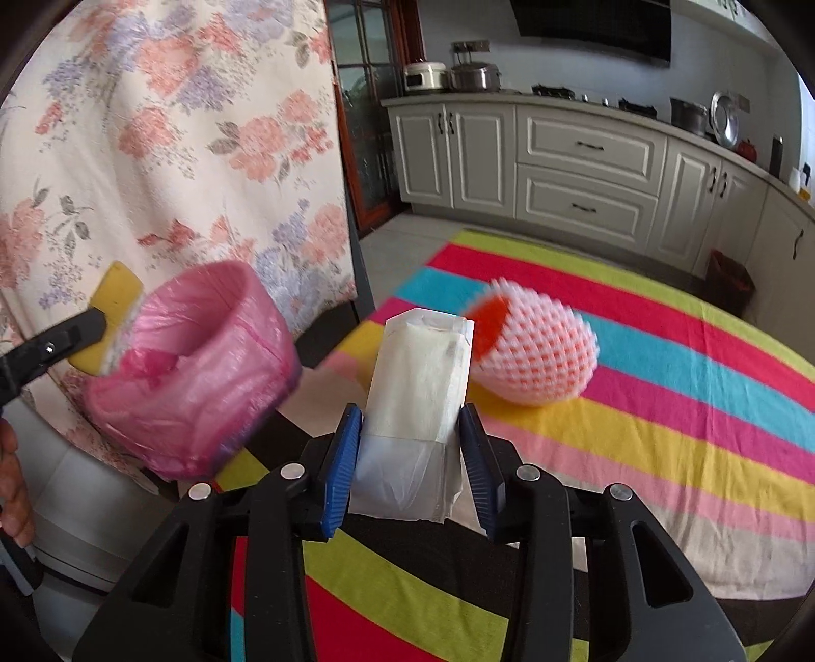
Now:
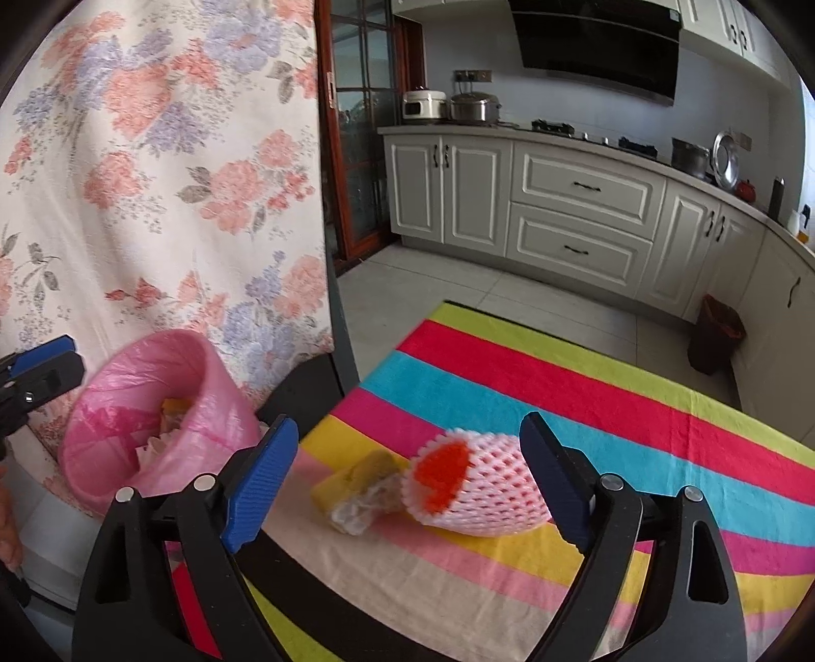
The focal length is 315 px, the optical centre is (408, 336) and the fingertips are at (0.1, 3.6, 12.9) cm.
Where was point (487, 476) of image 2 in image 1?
[527, 327]
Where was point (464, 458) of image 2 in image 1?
[504, 308]
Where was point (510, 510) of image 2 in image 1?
[552, 367]
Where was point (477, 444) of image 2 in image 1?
[517, 296]
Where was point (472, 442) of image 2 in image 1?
[512, 294]
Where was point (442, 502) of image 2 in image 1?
[488, 346]
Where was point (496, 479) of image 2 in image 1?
[536, 330]
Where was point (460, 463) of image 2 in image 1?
[501, 313]
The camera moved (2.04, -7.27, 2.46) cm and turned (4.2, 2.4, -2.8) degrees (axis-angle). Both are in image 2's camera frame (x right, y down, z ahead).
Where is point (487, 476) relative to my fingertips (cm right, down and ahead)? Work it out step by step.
In image 1: (527, 327)
Lens distortion: too large to triangulate
Depth by eye ~ 15.6 cm
Right of the camera ~ 4.3 cm
Down from the camera ~ 7.7 cm
From the fingertips = (right, down, depth) - fingertips = (4.3, 7.7, 15.6) - (0.1, 3.6, 12.9) = (4.2, 4.1, 2.7) cm
Between the fingers? no
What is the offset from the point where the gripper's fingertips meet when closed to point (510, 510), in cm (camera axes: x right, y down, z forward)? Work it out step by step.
In image 1: (552, 367)
Lens distortion: too large to triangulate
Depth by eye ~ 15.9 cm
Right of the camera ~ 6.0 cm
Down from the camera ~ 10.3 cm
From the fingertips = (right, down, depth) - fingertips = (6.0, 10.3, 15.9) - (0.1, 3.6, 12.9) = (5.9, 6.7, 3.0) cm
Between the fingers? no
